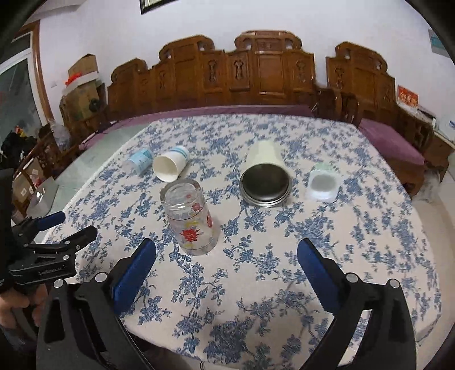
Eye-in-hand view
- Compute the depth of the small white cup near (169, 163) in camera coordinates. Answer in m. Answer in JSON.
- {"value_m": 0.381}
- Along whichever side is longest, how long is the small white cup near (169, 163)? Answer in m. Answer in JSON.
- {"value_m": 0.096}
